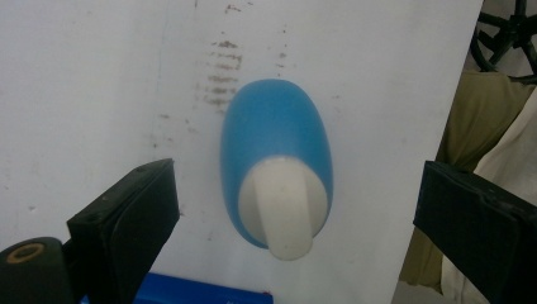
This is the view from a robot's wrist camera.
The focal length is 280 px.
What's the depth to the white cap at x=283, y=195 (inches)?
3.7 inches
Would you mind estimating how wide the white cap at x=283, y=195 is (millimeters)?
33 millimeters
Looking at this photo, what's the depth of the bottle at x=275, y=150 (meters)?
0.113 meters
